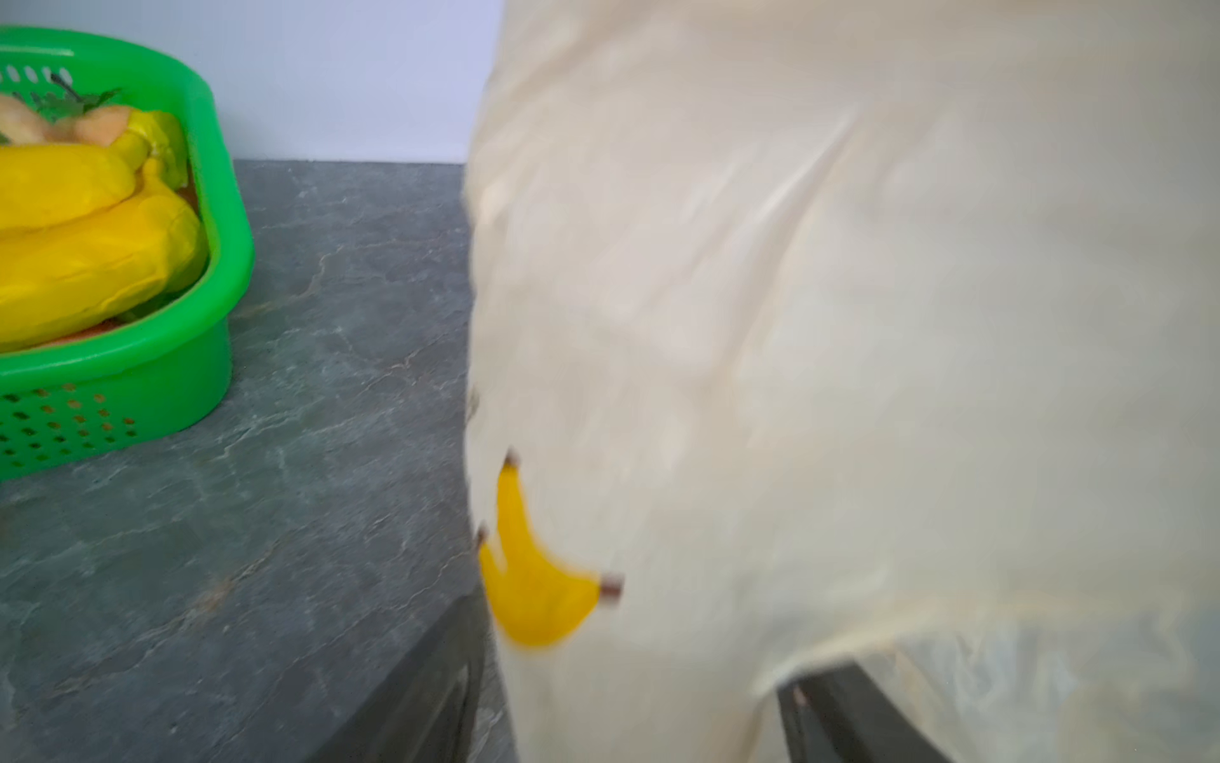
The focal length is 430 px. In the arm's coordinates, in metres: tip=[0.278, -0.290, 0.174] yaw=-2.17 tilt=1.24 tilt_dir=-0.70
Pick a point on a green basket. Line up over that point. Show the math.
Green basket: at (150, 379)
Going straight down, the gripper lands at: (522, 725)
Error right in the picture: about -0.186 m
Error up in the picture: about 0.103 m
Picture right, in the arm's axes = (cos(yaw), sin(yaw)) = (cos(-2.17), sin(-2.17)) = (-0.564, -0.826)
Picture up, in the arm's axes = (-sin(yaw), cos(yaw)) = (0.826, -0.564)
Move = error right * picture right + error up * picture up = -0.186 * (-0.564, -0.826) + 0.103 * (0.826, -0.564) = (0.190, 0.096) m
Target = tip + move = (0.278, -0.290) + (0.190, 0.096) = (0.468, -0.194) m
Length of the move = sqrt(0.190^2 + 0.096^2) = 0.213 m
Lined up already (within 0.02 m)? 0.213 >= 0.02, so no
